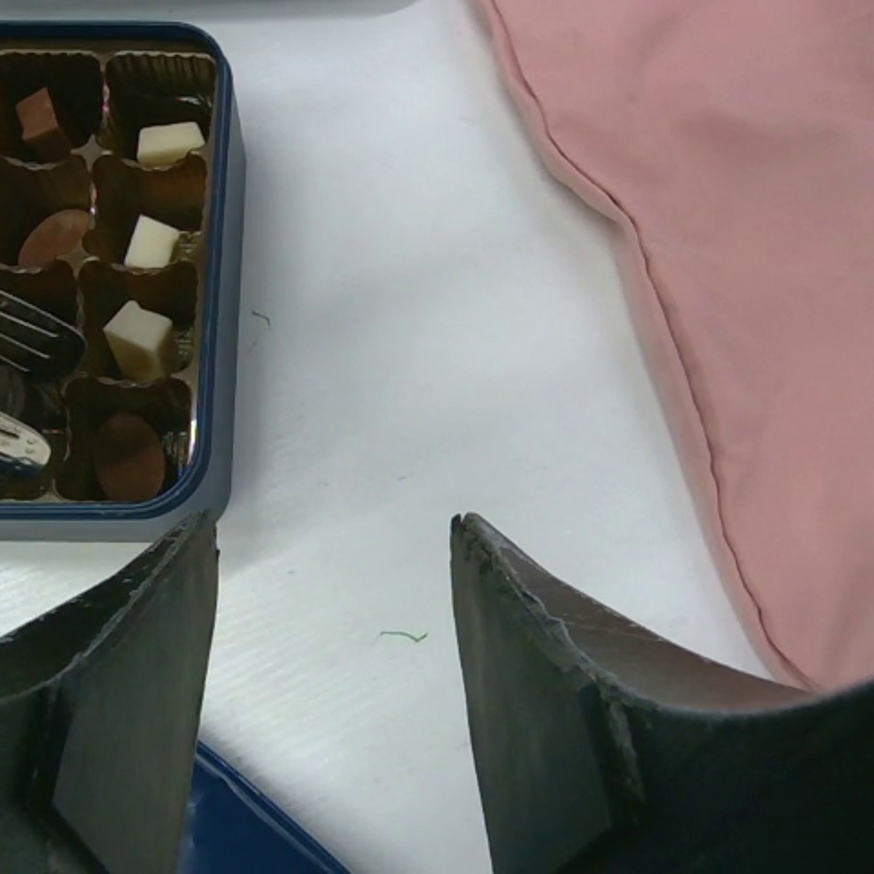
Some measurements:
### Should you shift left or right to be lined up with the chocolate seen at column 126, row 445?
Left.

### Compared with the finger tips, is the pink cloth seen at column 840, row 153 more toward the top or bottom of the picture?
Top.

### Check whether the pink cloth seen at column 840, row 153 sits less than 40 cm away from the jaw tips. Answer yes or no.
Yes.

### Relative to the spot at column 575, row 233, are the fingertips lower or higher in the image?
Lower.

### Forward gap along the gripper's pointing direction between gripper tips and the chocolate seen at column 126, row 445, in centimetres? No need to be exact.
9 cm.

